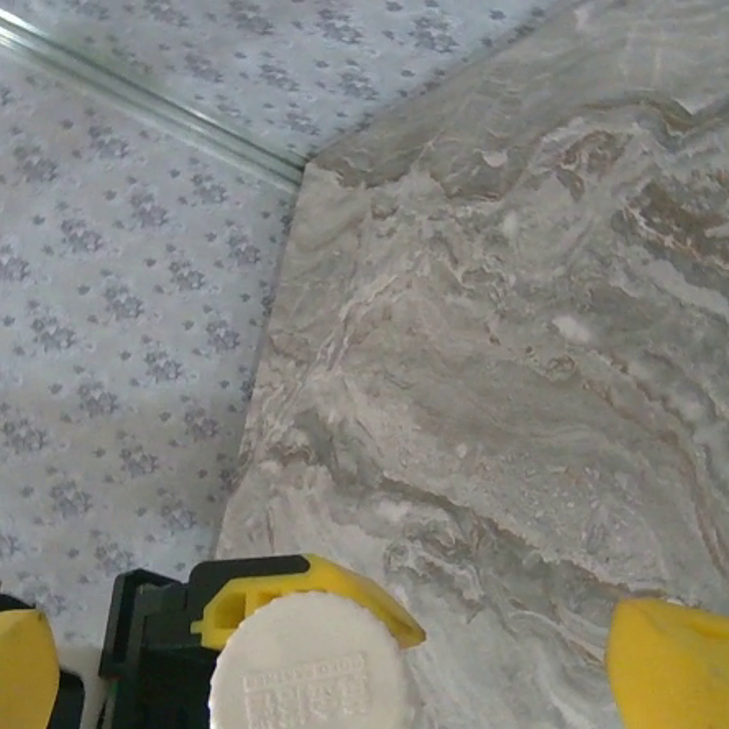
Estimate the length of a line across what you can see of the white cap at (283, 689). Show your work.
Actual size ≈ 4.0 cm
Opposite edges: (212, 689), (411, 689)
Size in pixels = 411 − 212 = 199 px
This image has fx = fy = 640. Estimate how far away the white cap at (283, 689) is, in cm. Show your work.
Distance = focal length × actual size / size in pixels = 640 × 4.0 / 199 = 12.9 cm
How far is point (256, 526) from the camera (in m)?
0.680
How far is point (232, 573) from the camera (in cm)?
19.8
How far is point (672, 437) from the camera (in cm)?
33.5
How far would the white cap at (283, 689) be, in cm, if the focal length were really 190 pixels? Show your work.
Distance = focal length × actual size / size in pixels = 190 × 4.0 / 199 = 3.8 cm
